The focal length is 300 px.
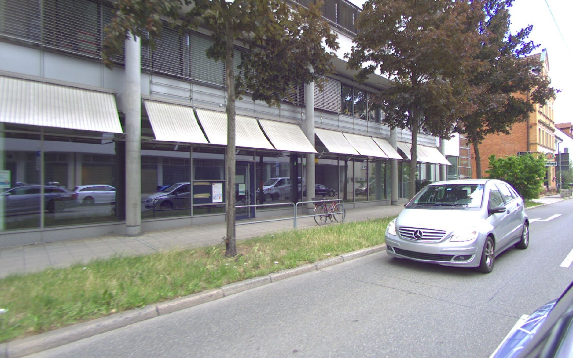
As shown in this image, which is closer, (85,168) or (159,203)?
(85,168)

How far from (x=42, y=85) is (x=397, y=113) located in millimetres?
12623

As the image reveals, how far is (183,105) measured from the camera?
10.2 meters

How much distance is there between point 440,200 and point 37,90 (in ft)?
33.6

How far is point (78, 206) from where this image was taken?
40.0 ft

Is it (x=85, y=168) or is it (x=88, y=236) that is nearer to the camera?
(x=88, y=236)

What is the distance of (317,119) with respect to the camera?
1480 cm

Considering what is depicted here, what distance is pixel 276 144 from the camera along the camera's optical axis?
1162cm

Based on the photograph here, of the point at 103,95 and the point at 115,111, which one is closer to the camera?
the point at 103,95

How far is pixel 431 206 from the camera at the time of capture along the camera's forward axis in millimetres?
6023

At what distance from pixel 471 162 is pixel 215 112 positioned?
27.4 metres

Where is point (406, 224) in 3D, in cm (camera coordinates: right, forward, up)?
(228, 581, -82)

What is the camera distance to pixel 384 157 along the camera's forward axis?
62.9ft

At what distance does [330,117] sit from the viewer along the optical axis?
1557 centimetres

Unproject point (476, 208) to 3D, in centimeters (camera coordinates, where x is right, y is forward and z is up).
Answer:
(342, 550, -50)

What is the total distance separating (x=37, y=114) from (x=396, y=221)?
8316 mm

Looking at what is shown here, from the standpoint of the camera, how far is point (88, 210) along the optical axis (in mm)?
12426

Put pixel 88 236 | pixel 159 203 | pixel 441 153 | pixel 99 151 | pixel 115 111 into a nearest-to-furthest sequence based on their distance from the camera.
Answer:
1. pixel 88 236
2. pixel 115 111
3. pixel 99 151
4. pixel 159 203
5. pixel 441 153

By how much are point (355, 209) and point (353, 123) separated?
4.64 metres

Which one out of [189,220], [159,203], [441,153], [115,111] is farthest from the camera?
[441,153]

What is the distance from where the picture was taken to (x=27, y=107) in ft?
22.6

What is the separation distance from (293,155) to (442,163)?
49.0ft

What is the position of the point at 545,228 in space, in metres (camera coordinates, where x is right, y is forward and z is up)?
(8.29, 9.82, -1.51)
